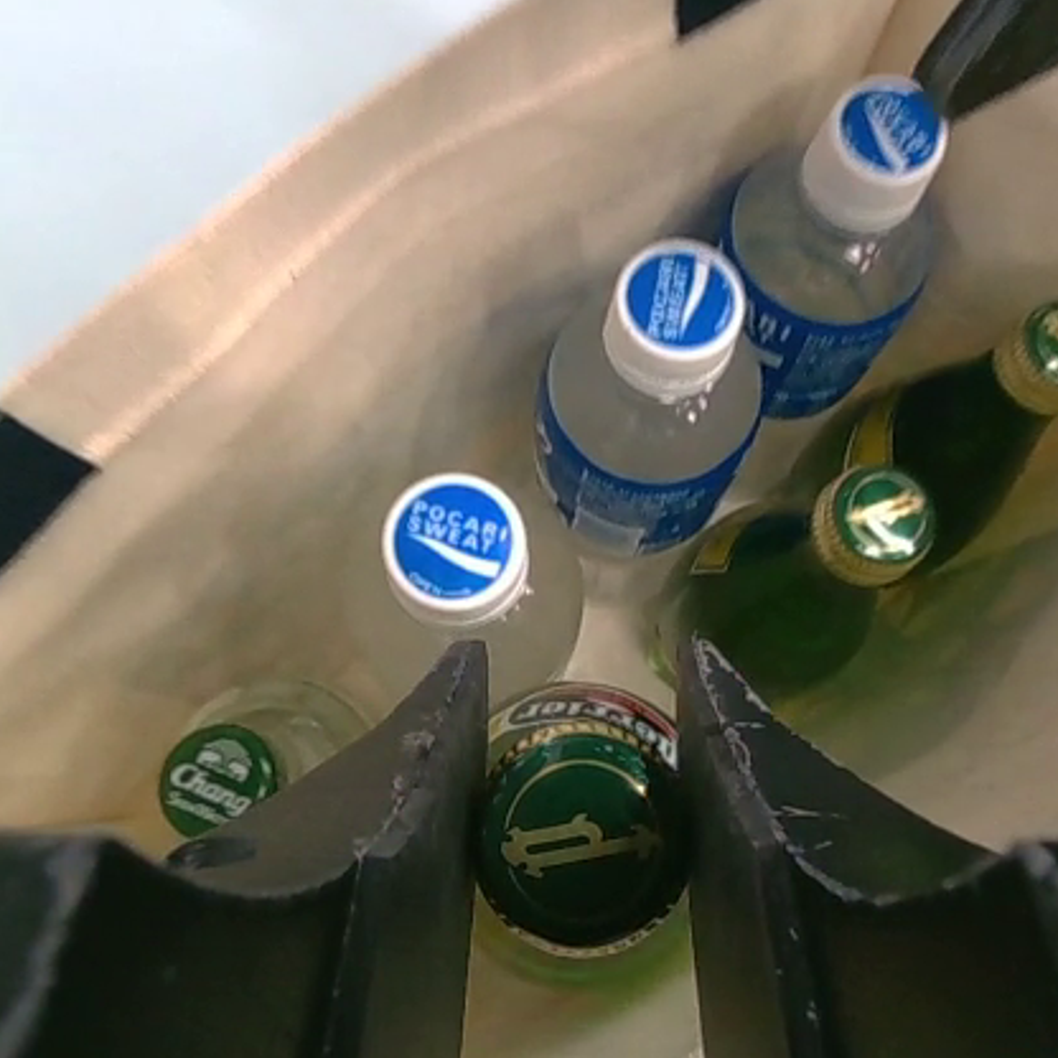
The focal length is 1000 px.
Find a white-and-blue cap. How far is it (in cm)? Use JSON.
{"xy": [873, 158], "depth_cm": 23.8}
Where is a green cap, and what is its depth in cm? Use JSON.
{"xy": [217, 774], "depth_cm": 22.5}
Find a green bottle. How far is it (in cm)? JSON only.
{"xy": [962, 425], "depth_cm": 29.7}
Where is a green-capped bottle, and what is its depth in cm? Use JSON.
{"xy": [782, 578], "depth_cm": 28.0}
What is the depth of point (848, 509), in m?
0.240
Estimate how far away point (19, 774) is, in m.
0.228
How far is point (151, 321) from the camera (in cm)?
17.0
